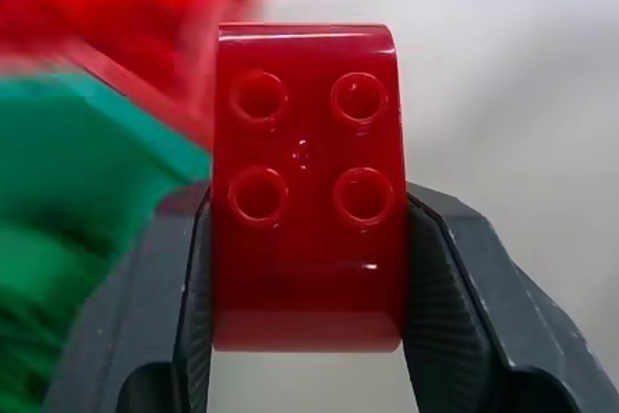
| breadth of the studded red block @ [308, 187] | 3 centimeters |
| the studded red block @ [308, 187] span | 5 centimeters |
| camera depth of the studded red block @ [308, 187] | 8 centimeters |
